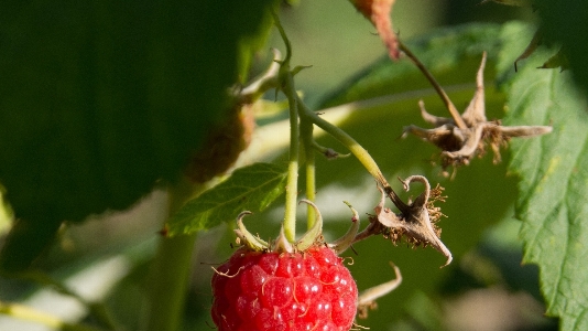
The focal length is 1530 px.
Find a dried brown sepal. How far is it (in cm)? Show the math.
Position in the image: (470, 129)
Opposite edges: (402, 135), (550, 126)
Size in the image = √((550 − 402)² + (135 − 126)²) = 148 px
True size ≈ 1.9 cm
Depth = focal length × true size ÷ size in the image = 1530 × 1.9 ÷ 148 = 19.6 cm
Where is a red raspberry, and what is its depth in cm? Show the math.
Position in the image: (283, 312)
Opposite edges: (218, 328), (357, 295)
Size in the image = √((357 − 218)² + (328 − 295)²) = 143 px
True size ≈ 1.8 cm
Depth = focal length × true size ÷ size in the image = 1530 × 1.8 ÷ 143 = 19.3 cm
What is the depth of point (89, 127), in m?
0.172
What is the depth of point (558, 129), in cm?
20.8
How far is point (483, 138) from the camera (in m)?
0.205
